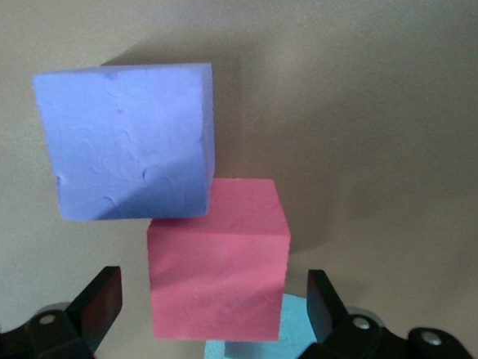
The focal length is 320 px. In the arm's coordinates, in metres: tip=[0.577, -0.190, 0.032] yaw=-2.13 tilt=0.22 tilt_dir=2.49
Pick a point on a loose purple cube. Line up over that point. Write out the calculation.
Loose purple cube: pixel (130, 150)
Where the gripper would land: (214, 286)
Offset right in the picture ≈ -0.027 m
Offset up in the picture ≈ 0.079 m
Picture right, in the arm's axes = (cos(yaw), sin(yaw)) = (cos(-2.13), sin(-2.13)) = (-0.531, -0.848)
Picture up, in the arm's axes = (-sin(yaw), cos(yaw)) = (0.848, -0.531)
Move = offset right · picture right + offset up · picture up = -0.027 · (-0.531, -0.848) + 0.079 · (0.848, -0.531) = (0.081, -0.019) m
Target = tip + move = (0.577, -0.190) + (0.081, -0.019) = (0.658, -0.209) m
Distance to move = √(0.081² + (-0.019)²) = 0.083 m
Already lined up (within 0.02 m)? 0.083 ≥ 0.02, so no
